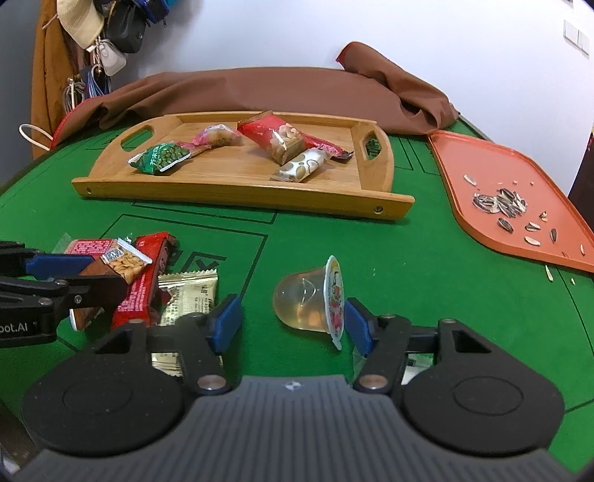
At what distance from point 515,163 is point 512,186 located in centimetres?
14.2

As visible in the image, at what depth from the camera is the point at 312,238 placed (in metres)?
0.225

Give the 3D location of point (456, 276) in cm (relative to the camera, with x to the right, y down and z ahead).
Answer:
(13.2, 3.2, 19.4)

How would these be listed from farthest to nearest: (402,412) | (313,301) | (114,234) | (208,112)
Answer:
(208,112) → (114,234) → (313,301) → (402,412)

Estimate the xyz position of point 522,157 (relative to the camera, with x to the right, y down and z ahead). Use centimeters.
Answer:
(47.9, -16.5, 41.4)

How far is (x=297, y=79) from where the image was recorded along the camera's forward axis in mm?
493

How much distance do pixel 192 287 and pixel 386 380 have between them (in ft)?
0.445

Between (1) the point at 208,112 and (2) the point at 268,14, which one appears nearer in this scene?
(1) the point at 208,112

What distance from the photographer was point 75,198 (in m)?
0.273

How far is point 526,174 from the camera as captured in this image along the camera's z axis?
0.357 meters

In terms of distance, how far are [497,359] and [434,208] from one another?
24.1 cm

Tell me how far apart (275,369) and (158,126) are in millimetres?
412

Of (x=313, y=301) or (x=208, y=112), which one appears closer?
(x=313, y=301)

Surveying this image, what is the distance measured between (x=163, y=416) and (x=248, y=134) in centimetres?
30.6

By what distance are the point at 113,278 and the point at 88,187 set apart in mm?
192

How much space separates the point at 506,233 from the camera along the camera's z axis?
0.230 meters

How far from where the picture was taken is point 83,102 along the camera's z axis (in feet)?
1.417

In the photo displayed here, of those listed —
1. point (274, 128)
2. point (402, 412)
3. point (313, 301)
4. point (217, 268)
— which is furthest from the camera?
point (274, 128)

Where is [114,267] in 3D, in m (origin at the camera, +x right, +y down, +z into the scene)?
(-0.122, 0.021, 0.160)

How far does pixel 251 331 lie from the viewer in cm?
15.8

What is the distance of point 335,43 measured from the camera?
777 mm

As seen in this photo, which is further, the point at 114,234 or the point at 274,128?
the point at 274,128

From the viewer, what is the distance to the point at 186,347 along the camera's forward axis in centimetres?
7.2
